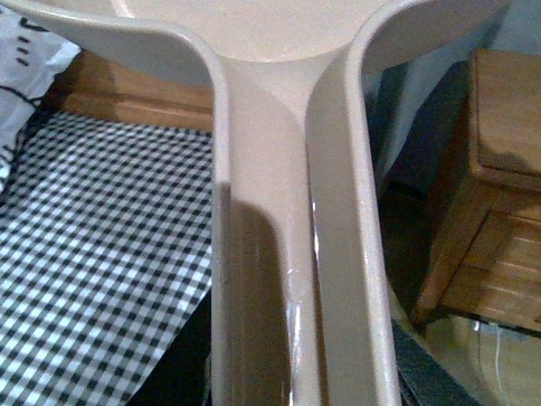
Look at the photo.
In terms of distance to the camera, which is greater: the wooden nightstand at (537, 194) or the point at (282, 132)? the wooden nightstand at (537, 194)
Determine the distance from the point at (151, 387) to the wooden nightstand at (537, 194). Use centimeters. about 70.2 centimetres
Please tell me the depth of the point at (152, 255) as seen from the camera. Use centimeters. about 56.3 centimetres
